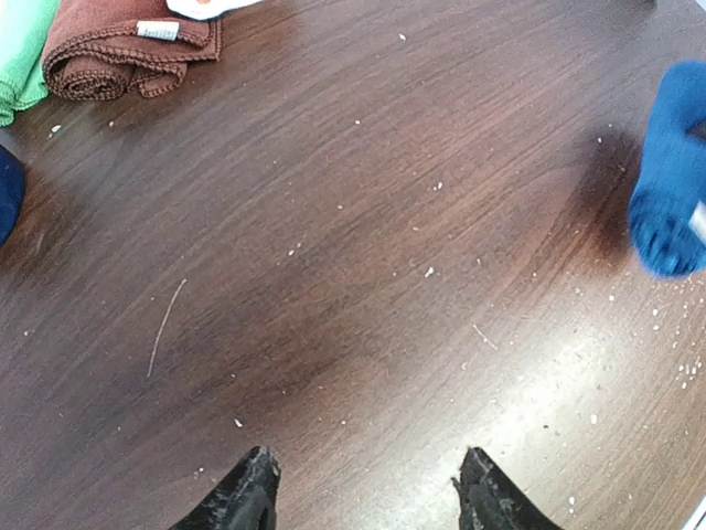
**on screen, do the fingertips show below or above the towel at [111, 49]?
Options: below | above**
below

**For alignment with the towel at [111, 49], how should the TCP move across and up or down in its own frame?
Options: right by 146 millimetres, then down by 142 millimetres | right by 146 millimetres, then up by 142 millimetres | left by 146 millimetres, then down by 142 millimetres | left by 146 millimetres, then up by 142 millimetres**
left by 146 millimetres, then up by 142 millimetres

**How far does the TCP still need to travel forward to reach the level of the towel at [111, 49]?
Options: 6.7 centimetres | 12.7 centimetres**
12.7 centimetres

